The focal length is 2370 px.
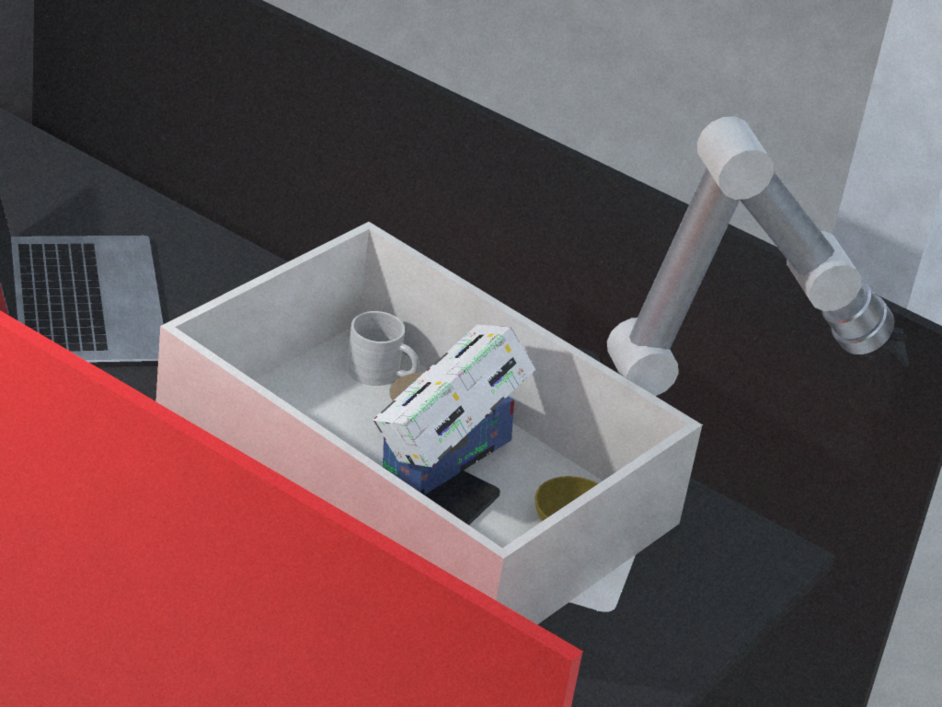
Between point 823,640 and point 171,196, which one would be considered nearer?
point 823,640

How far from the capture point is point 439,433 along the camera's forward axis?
307.3 centimetres

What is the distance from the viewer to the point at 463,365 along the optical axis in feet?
10.181

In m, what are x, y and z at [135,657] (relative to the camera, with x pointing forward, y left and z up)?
(2.930, 0.414, -0.375)

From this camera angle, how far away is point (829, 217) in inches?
210.83

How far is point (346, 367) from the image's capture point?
3.372 m

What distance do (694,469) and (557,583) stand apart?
28.99 inches

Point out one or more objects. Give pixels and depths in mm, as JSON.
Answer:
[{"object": "box", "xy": [454, 395], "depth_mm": 3085}]

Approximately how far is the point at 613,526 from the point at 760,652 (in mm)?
817

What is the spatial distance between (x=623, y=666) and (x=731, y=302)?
2.404 ft

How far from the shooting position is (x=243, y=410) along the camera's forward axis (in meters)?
3.065

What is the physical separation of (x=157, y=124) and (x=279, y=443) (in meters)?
1.178

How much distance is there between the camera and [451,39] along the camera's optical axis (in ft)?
19.032

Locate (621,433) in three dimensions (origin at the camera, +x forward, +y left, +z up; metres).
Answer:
(3.178, -0.201, -0.107)

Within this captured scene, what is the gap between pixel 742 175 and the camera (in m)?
2.997

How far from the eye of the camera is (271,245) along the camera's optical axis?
13.199ft

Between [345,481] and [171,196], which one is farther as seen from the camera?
[171,196]
